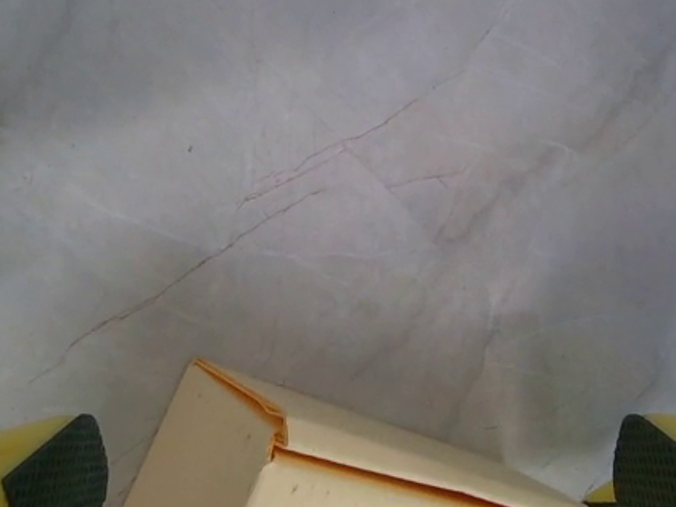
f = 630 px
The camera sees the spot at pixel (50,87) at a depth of 5 inches.
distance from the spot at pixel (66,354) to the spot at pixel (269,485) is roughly 2 inches
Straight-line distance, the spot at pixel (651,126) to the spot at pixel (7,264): 8 inches.
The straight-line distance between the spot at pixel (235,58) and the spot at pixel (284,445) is 3 inches.
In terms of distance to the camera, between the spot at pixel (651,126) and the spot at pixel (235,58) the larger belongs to the spot at pixel (651,126).
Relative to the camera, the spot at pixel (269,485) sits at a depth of 4 inches.
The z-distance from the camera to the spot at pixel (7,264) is 5 inches.
